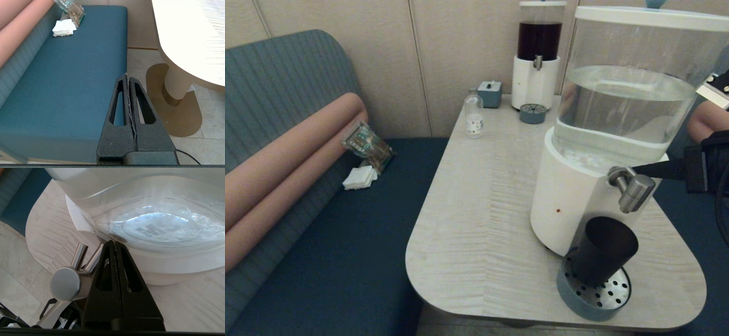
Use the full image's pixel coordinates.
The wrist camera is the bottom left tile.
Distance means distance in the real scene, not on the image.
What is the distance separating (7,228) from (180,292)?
1.71 metres

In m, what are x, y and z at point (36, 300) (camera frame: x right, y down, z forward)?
(-0.620, 0.401, 1.184)

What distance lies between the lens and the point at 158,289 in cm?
33.4

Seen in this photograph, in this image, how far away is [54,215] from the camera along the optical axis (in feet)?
1.46

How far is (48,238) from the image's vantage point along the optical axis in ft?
1.41

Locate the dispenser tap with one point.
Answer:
(67, 284)

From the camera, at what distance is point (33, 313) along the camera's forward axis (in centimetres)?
116.1

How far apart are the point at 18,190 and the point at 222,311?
3.918 feet

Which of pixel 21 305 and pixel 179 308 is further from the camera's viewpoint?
pixel 21 305

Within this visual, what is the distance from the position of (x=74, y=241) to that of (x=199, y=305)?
0.32m

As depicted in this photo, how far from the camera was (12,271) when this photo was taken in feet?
4.32

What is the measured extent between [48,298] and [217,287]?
1150 mm

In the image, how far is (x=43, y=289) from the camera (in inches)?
46.98

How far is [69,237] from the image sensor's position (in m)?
0.41

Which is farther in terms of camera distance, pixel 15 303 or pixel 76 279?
pixel 15 303

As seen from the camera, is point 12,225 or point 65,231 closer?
point 65,231

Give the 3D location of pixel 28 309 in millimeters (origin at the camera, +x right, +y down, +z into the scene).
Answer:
(-698, 478, 1185)

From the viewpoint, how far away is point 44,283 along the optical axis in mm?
1205
